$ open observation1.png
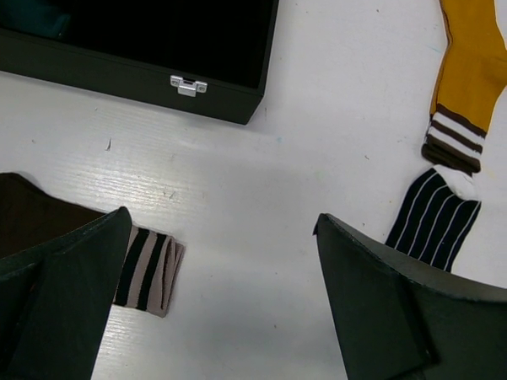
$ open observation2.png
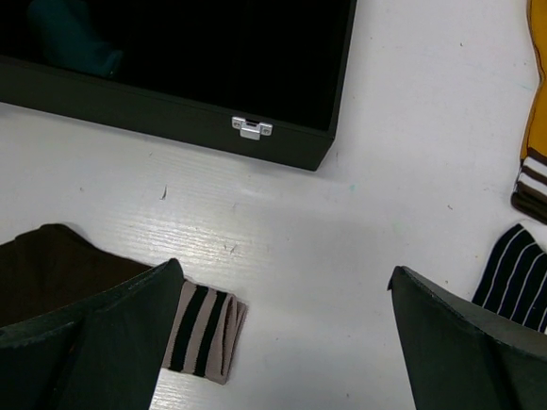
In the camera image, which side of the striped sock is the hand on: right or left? left
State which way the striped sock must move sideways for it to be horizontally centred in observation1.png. left
